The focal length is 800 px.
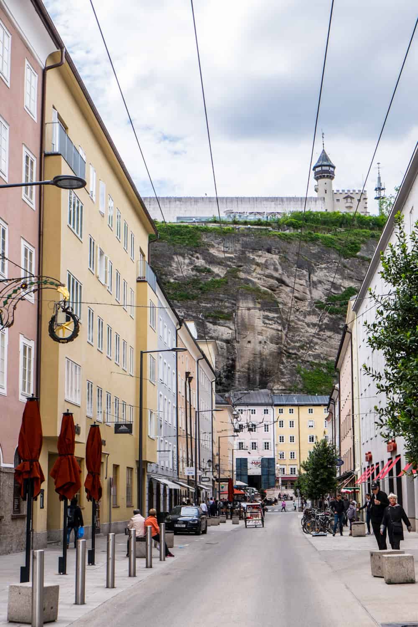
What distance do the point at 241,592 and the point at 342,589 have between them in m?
1.85

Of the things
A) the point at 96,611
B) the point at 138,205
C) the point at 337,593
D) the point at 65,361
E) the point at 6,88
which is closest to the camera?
the point at 96,611

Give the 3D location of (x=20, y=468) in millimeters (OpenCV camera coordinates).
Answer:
(-3690, 3043, 15625)

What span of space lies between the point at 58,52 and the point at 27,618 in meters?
21.1

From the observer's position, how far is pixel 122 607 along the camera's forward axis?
453 inches

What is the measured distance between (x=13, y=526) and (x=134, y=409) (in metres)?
19.7

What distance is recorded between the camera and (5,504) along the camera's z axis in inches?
846

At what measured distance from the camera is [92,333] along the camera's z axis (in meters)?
32.0

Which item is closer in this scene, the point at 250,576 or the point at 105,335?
the point at 250,576

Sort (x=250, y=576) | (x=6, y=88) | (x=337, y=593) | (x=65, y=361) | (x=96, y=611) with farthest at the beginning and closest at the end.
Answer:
(x=65, y=361) → (x=6, y=88) → (x=250, y=576) → (x=337, y=593) → (x=96, y=611)

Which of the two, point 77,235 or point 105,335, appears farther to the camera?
point 105,335

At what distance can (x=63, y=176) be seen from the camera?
12234 mm

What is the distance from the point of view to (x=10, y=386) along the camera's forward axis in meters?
22.5

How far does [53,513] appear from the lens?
27453 millimetres

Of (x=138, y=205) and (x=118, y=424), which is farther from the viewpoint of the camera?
(x=138, y=205)

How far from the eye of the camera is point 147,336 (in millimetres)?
43438

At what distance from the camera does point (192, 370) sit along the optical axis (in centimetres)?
6988

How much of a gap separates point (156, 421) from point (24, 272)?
23585 millimetres

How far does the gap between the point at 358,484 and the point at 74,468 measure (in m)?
40.8

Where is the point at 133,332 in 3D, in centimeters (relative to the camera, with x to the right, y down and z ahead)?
(-399, 98, 4194)

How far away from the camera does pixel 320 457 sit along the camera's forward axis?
59.6m

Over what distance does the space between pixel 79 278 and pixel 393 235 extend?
1898 centimetres

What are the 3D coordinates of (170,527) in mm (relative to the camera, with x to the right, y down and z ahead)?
(-1767, 9879, 36844)
